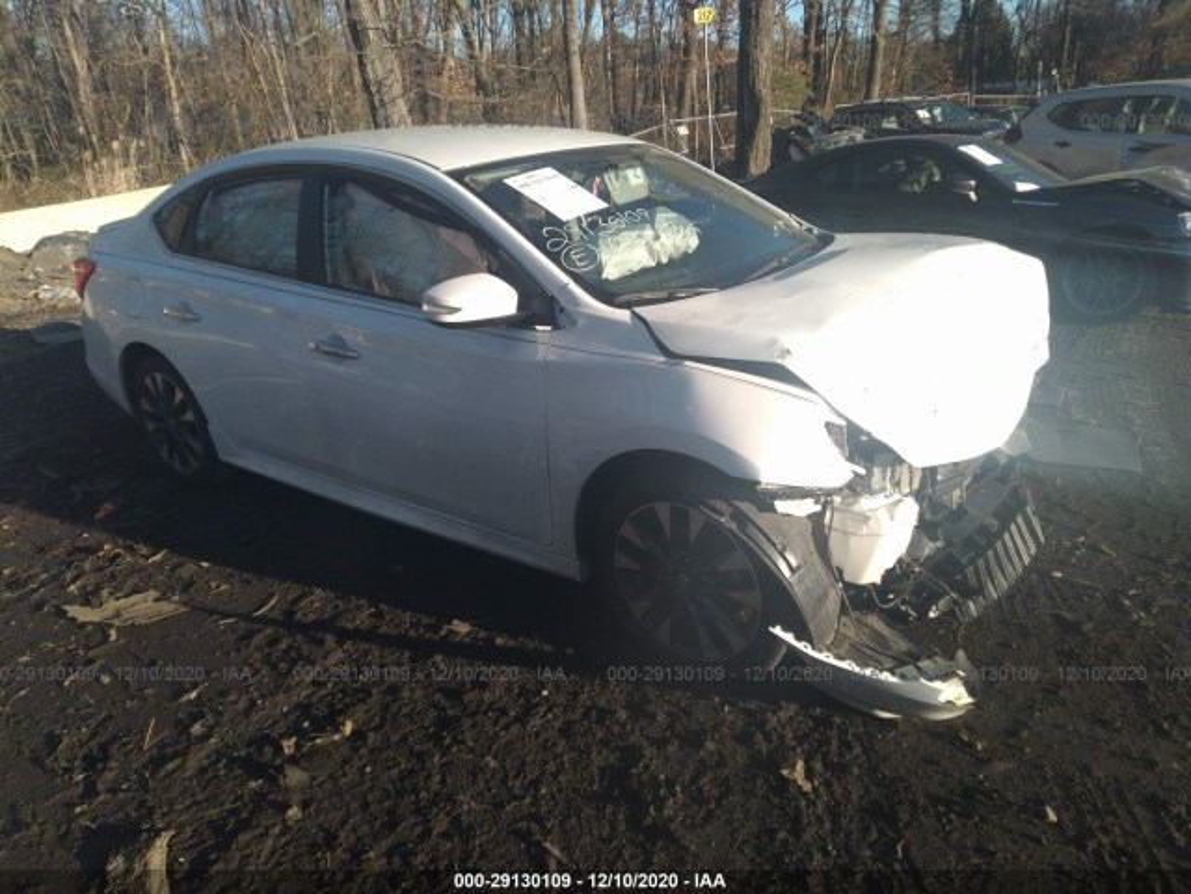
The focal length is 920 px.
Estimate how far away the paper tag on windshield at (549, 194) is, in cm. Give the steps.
Opposite edges: (503, 180), (608, 206)
Real size ≈ 40.4 cm
Size in pixels = √((608 − 503)² + (206 − 180)²) = 108 px
Depth = focal length × real size / size in pixels = 920 × 40.4 / 108 = 344.1 cm
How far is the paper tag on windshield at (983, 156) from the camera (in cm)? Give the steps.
Opposite edges: (961, 145), (998, 165)
Real size ≈ 33.8 cm
Size in pixels = √((998 − 961)² + (165 − 145)²) = 42 px
Depth = focal length × real size / size in pixels = 920 × 33.8 / 42 = 740.4 cm
